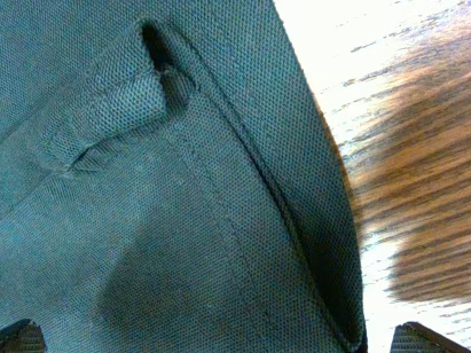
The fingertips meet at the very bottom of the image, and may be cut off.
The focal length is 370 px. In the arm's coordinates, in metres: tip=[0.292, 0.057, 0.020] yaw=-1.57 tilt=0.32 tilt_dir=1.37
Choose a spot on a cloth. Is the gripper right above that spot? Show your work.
Cloth: at (99, 195)
Where the gripper would land: (236, 298)
Gap right in the image ≈ -0.052 m
Gap up in the image ≈ 0.023 m
Image right, in the arm's axes = (cos(yaw), sin(yaw)) = (cos(-1.57), sin(-1.57)) = (0.001, -1.000)
Image up, in the arm's axes = (-sin(yaw), cos(yaw)) = (1.000, 0.001)
Move = gap right · image right + gap up · image up = -0.052 · (0.001, -1.000) + 0.023 · (1.000, 0.001) = (0.023, 0.052) m
Goal = tip + move = (0.292, 0.057) + (0.023, 0.052) = (0.315, 0.109) m
Distance to move = √(0.023² + 0.052²) = 0.057 m
Lined up (within 0.02 m)? 0.057 ≥ 0.02, so no
